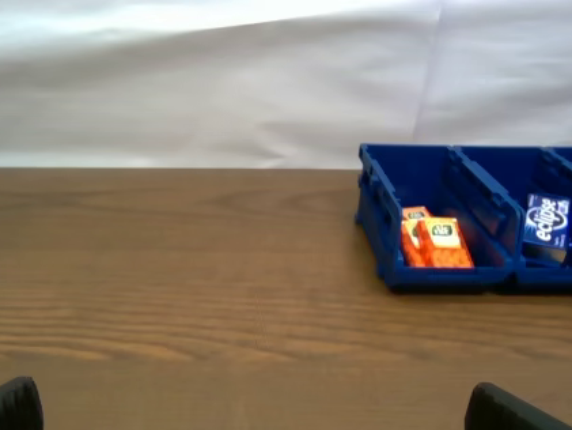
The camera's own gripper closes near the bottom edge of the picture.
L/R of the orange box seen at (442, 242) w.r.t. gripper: Right.
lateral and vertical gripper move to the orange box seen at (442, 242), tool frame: Right by 15 centimetres; down by 9 centimetres.
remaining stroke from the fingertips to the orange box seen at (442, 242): 28 centimetres.
